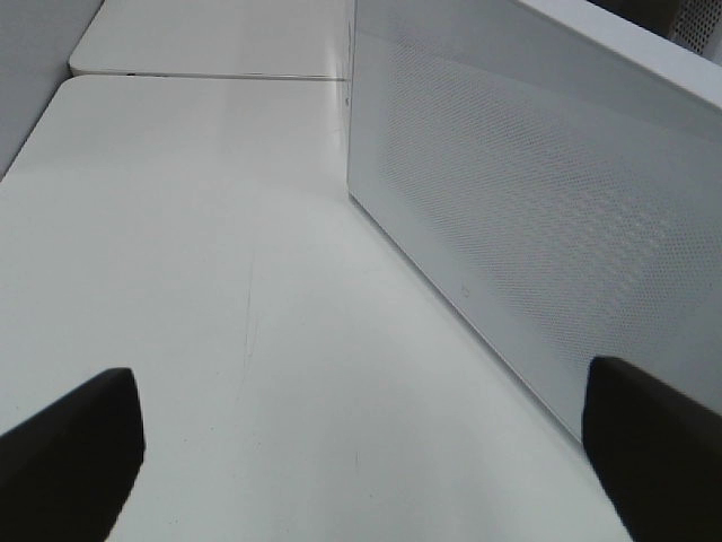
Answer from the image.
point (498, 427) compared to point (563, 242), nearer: Point (563, 242)
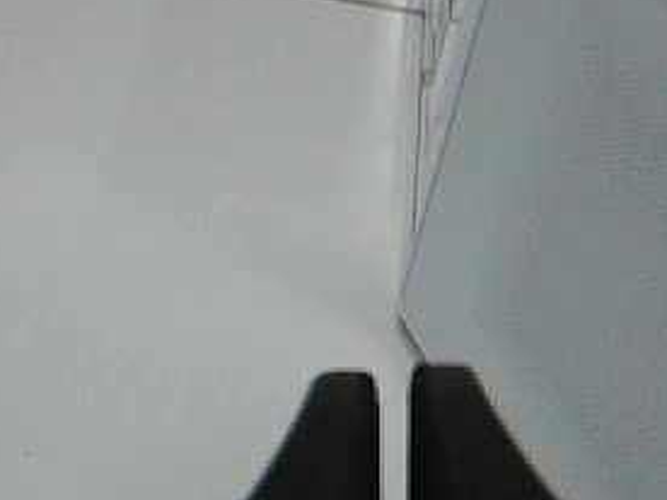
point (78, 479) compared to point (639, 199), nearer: Point (639, 199)
